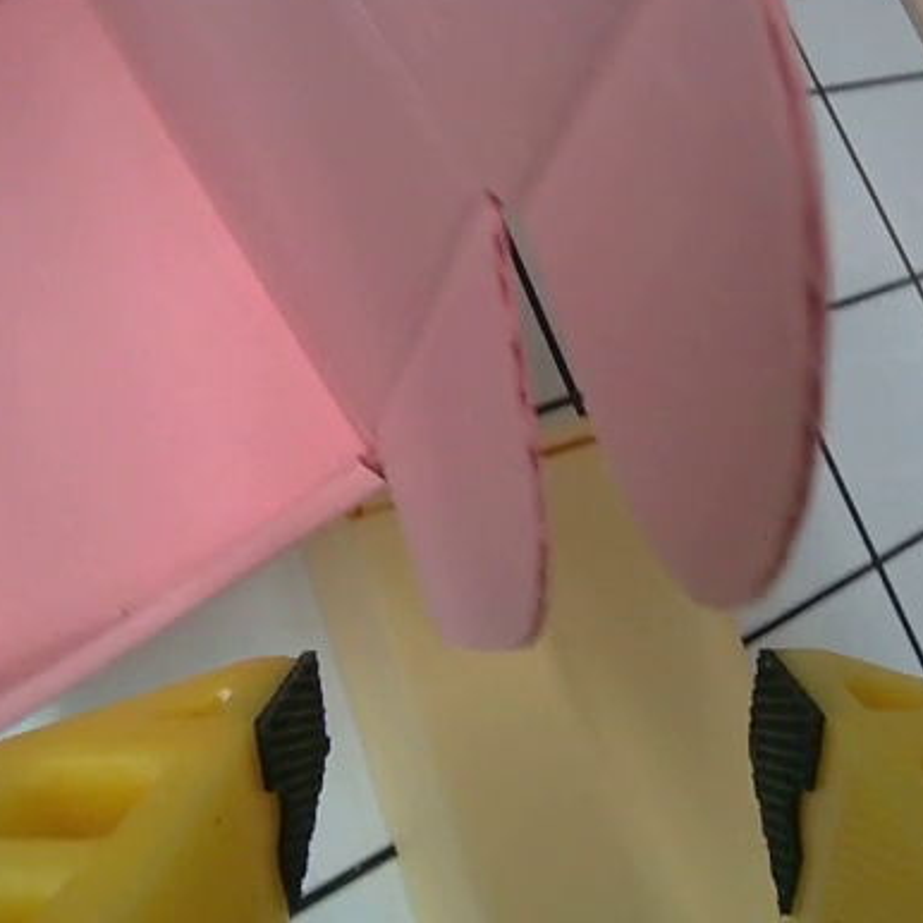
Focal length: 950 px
offset to the pink box @ (132, 211), gripper frame ... left by 3.7 inches, up by 0.1 inches, forward by 5.8 inches
